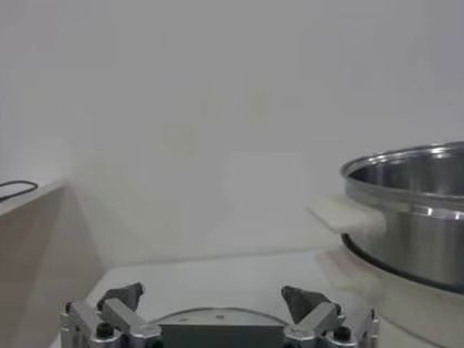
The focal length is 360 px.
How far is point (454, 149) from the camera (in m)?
0.440
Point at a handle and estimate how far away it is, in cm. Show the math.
Location: (345, 216)
Opposite edges: (311, 213), (383, 216)
Apparent size = sqrt((383 - 311)^2 + (216 - 213)^2) = 72 px
Physical size: about 6.9 cm
Distance = focal length * physical size / apparent size = 360 * 6.9 / 72 = 34.5 cm
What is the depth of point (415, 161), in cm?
44.5
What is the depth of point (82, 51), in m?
0.701
